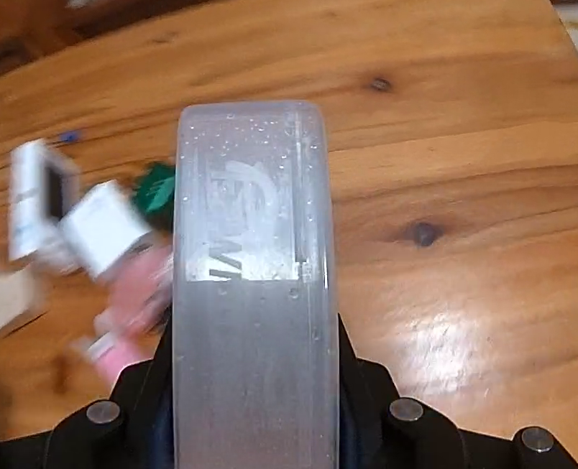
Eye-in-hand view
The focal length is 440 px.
Does pixel <109, 136> lie farther from the camera than pixel <167, 215>? (yes/no) Answer: yes
Can you measure pixel <507, 21> to pixel <237, 28>? Tell me briefly. Answer: It comes to 22.6 cm.
Of pixel <237, 28> and pixel <322, 159>, which sits deeper in the scene? Tell me briefly. Answer: Pixel <237, 28>, by depth.
Tell me if pixel <433, 398> is nearer to the camera than 51 cm. (yes/no) Answer: yes
Checking: how far is pixel <322, 159> from pixel <109, 136>? Tell me briefly. Answer: Approximately 29.4 cm.
Is pixel <507, 21> more remote from the camera than pixel <63, 24>? (yes/no) Answer: no
distance from pixel <167, 215> to pixel <63, 24>? Tell me briefly. Answer: They're about 87.2 cm apart.
